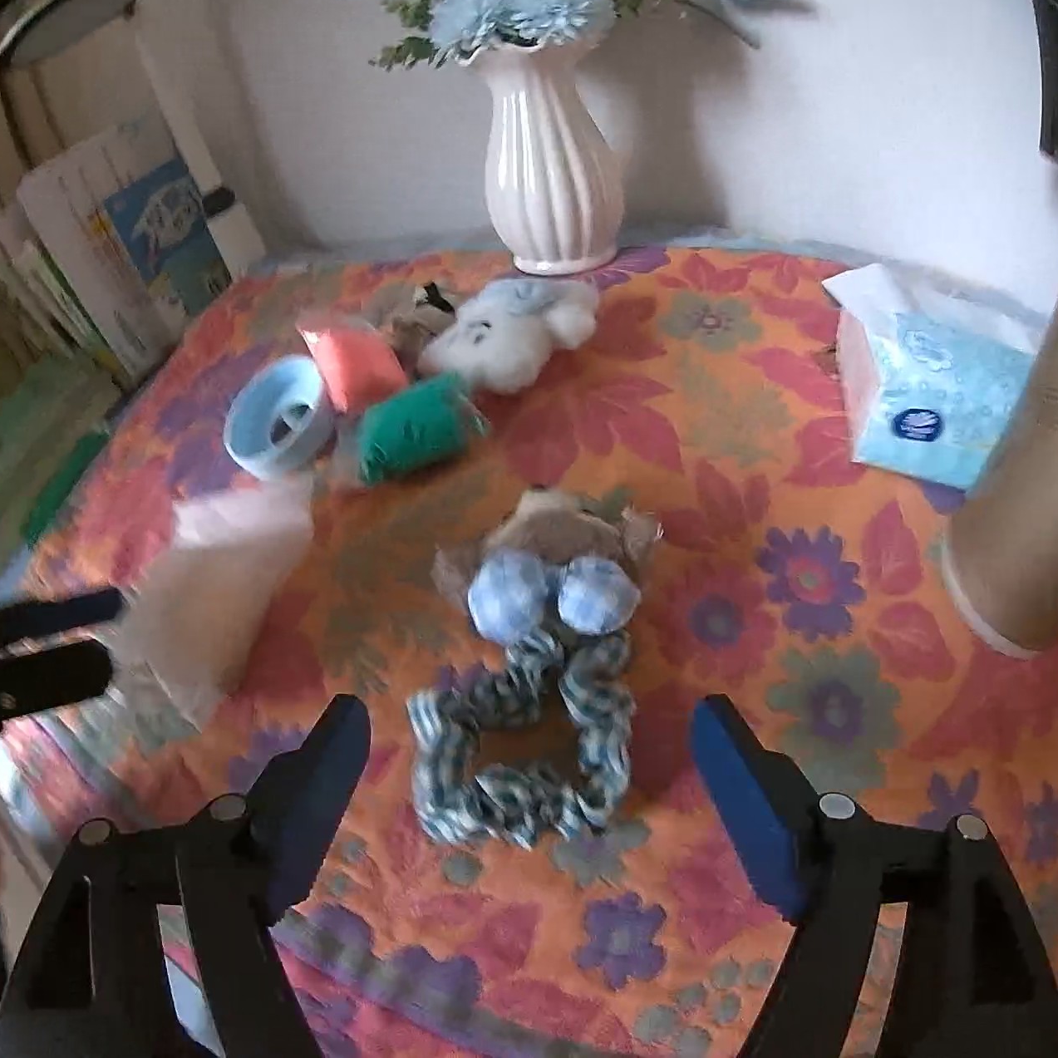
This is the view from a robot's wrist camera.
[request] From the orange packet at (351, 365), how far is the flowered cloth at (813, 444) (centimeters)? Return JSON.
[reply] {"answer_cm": 20.9}
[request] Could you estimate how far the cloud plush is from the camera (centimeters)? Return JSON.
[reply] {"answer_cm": 21.4}
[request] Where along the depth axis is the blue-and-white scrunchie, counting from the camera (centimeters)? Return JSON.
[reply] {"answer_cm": 14.5}
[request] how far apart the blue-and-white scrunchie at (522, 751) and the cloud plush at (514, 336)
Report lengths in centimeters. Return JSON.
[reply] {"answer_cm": 17.3}
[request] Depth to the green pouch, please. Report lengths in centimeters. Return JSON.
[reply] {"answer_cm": 19.8}
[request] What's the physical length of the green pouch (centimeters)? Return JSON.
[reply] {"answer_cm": 5.3}
